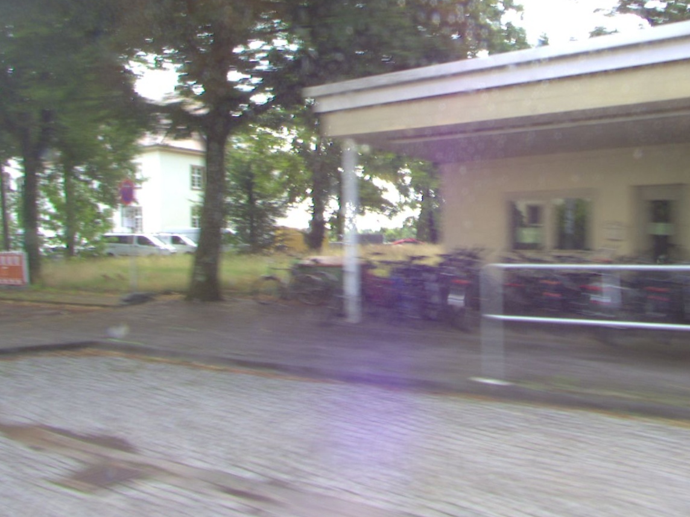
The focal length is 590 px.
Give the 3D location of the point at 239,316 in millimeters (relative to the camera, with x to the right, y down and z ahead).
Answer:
(-1887, 1008, 11238)

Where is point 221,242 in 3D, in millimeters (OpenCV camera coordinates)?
(-2790, -366, 14135)

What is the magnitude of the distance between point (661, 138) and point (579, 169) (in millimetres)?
1785

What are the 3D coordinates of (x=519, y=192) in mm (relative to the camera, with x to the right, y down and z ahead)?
(3651, -1324, 12017)

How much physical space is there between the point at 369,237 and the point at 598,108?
47.4 metres

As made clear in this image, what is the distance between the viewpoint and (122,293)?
1661 centimetres

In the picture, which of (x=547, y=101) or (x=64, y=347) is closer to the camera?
(x=547, y=101)

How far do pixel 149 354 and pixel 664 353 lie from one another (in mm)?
6741

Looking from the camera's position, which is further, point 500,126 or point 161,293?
point 161,293

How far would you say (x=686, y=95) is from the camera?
21.8 feet

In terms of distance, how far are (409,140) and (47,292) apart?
12.4 metres

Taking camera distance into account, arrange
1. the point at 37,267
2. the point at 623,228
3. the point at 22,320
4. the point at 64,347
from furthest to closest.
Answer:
the point at 37,267
the point at 22,320
the point at 623,228
the point at 64,347

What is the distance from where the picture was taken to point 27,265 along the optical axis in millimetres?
19508

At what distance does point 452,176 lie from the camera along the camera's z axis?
12.9 m

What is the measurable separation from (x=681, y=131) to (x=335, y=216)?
3655cm

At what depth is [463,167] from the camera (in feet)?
42.0

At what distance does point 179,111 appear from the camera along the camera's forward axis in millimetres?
12969

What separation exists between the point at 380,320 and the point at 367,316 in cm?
67

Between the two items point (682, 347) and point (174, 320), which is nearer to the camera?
point (682, 347)

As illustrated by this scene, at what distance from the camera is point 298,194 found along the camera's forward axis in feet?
135

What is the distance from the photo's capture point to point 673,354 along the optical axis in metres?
6.53

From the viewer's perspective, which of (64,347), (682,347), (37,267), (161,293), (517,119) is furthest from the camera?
(37,267)

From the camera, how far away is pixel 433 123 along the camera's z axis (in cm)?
875
